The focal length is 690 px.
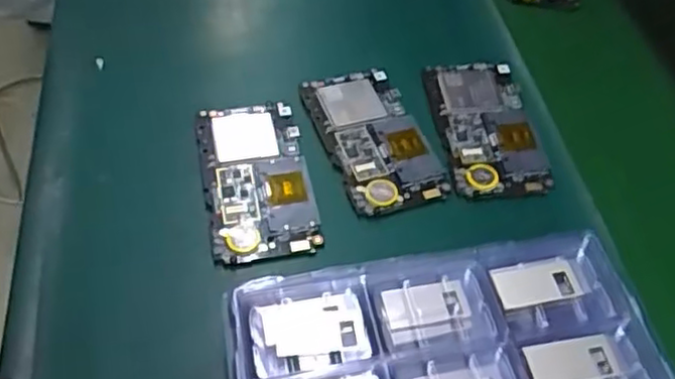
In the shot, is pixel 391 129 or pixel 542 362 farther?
pixel 391 129

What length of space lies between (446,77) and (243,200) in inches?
7.33

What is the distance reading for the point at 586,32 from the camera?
1.996ft

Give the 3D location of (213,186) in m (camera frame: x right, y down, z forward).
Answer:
(-0.079, -0.002, 0.441)

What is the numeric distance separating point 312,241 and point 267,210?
0.035 meters

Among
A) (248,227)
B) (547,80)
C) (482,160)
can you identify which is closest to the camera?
(248,227)

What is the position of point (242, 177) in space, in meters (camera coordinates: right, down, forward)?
(-0.061, -0.007, 0.447)

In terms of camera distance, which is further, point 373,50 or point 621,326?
point 373,50

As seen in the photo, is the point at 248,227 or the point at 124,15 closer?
the point at 248,227

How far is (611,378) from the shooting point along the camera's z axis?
333mm

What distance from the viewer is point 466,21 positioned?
0.552 metres

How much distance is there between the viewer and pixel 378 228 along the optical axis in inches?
17.15

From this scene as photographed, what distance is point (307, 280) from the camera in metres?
0.355

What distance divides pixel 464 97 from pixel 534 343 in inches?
8.47

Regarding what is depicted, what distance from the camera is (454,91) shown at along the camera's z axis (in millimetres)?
509

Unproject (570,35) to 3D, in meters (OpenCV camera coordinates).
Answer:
(0.206, -0.135, 0.612)

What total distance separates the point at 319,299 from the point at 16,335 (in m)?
0.171

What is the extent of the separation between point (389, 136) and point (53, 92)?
0.240 metres

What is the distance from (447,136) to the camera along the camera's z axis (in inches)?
18.90

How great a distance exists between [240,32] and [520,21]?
24.6 centimetres

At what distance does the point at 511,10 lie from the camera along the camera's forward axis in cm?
61.2

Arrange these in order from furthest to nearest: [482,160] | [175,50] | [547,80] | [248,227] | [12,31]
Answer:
[12,31], [547,80], [175,50], [482,160], [248,227]

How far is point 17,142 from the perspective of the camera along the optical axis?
1534 mm
